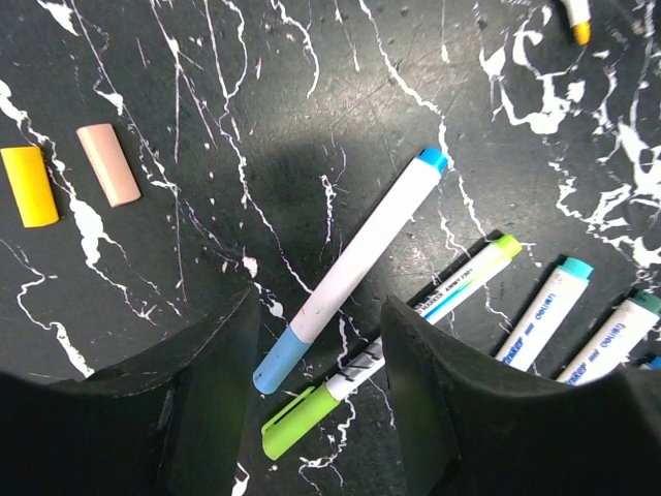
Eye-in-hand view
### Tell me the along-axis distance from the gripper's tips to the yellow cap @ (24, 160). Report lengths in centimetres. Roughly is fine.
4cm in the pointing direction.

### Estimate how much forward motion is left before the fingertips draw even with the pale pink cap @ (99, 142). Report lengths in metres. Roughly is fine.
0.05m or so.

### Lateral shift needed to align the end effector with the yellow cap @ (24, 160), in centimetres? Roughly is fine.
11cm left.

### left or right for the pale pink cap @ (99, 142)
Pretty sure it's left.

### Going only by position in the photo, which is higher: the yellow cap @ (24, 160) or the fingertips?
In the photo, the yellow cap @ (24, 160) appears higher than the fingertips.

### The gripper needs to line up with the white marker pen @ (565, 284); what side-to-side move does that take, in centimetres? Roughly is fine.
10cm right, approximately.

